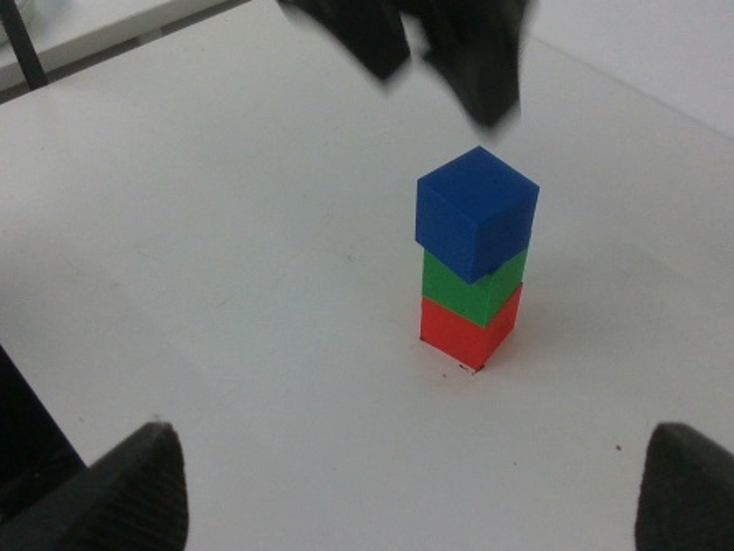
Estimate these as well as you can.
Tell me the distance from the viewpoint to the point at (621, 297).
56.8 centimetres
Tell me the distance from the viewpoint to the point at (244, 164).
66.7 centimetres
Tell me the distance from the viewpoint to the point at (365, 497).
45.8 centimetres
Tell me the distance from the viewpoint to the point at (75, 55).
80.7 centimetres
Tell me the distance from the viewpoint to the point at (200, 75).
75.7 centimetres
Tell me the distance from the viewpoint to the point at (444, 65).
28.7 centimetres
